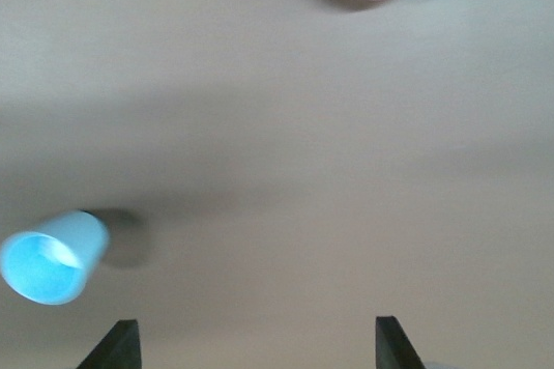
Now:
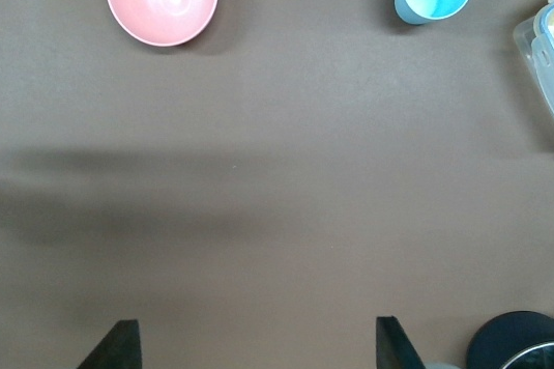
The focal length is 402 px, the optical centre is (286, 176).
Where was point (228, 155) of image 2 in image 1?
[447, 136]
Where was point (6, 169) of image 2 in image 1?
[161, 194]
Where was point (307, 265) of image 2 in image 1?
[543, 254]
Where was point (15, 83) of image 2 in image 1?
[158, 82]
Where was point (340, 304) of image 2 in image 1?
out of view
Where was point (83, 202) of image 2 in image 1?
[262, 220]
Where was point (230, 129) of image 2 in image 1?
[450, 101]
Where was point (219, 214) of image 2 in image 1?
[435, 209]
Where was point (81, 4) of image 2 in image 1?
out of view
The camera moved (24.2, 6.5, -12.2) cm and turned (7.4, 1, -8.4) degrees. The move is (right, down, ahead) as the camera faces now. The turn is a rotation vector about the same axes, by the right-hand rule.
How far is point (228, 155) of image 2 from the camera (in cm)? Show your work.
Same point in image 1: (447, 136)
Lens distortion: small
Corrected for the turn = (447, 136) rotated by (-7.4, -1, 8.4) degrees = (439, 211)
Parallax in x = 439 - 228 = 211 px
Pixels from centre = 439 - 286 = 153 px
Depth = (focal length × move right - pixels from centre × move ahead) / parallax = (402 × 24.2 - 153 × (-12.2)) / 211 = (9728.4 - (-1866.6)) / 211 = 11595 / 211 = 55.0 cm
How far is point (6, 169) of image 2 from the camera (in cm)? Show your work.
Same point in image 1: (161, 194)
Lens distortion: small
Corrected for the turn = (161, 194) rotated by (-7.4, -1, 8.4) degrees = (147, 227)
Parallax in x = 147 - 6 = 141 px
Pixels from centre = 147 - 286 = -139 px
Depth = (focal length × move right - pixels from centre × move ahead) / parallax = (402 × 24.2 - (-139) × (-12.2)) / 141 = (9728.4 - 1695.8) / 141 = 8032.6 / 141 = 57.0 cm
